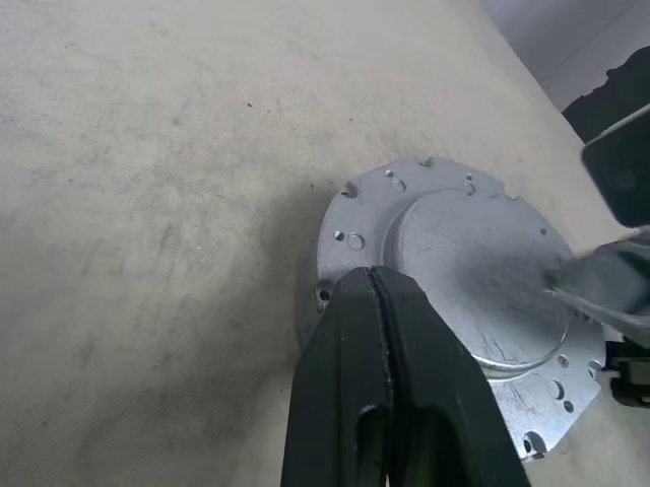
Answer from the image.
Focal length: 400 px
The lid @ [457, 255] or the spot at pixel [382, 330]: which one is nearer the camera?
The spot at pixel [382, 330].

Depth estimate for the spot at pixel [200, 206], please. Round it.
Approximately 11 centimeters.

In this picture, how far from the camera is the spot at pixel [307, 302]? Round it.
Approximately 10 centimeters.

Depth reading at the spot at pixel [200, 441]? Round it.
Approximately 8 centimeters.

Looking at this photo, what's the depth of the spot at pixel [82, 376]? Round it.
Approximately 8 centimeters.

What's the distance to the spot at pixel [213, 228] from the camera position? Round it.
Approximately 11 centimeters.

